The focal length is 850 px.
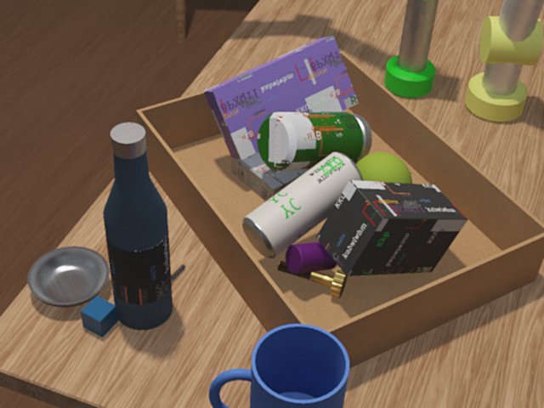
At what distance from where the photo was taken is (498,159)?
1106 millimetres

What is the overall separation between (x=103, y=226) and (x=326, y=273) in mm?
265

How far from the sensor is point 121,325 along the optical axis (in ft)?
2.87

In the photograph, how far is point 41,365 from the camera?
834 mm

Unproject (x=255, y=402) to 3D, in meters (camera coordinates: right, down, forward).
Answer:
(-0.014, 0.171, 0.731)

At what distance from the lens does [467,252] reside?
0.97 m

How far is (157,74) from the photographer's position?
7.791ft

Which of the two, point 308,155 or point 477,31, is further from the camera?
point 477,31

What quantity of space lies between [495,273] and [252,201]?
30.1cm

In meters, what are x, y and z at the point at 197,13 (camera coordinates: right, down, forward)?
(-0.231, -0.592, 2.635)

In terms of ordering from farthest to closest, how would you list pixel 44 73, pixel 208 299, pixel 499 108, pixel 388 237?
pixel 44 73 > pixel 499 108 > pixel 208 299 > pixel 388 237

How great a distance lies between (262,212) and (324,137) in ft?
0.45

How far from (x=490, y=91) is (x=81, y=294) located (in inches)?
24.16

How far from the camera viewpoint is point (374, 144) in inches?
43.82

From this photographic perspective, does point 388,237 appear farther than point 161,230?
Yes

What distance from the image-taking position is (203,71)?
1230mm

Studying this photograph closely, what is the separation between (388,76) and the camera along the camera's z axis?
1.20 meters
